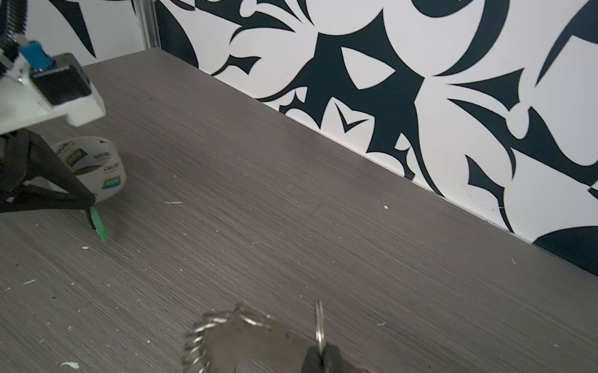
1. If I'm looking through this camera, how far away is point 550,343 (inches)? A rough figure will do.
15in.
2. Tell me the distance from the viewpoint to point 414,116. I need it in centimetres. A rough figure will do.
55cm.
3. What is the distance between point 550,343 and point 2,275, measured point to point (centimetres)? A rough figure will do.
70cm.
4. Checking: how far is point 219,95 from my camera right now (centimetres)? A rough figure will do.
70cm.
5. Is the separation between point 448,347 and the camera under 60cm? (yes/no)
Yes.
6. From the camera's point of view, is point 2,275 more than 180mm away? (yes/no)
Yes.
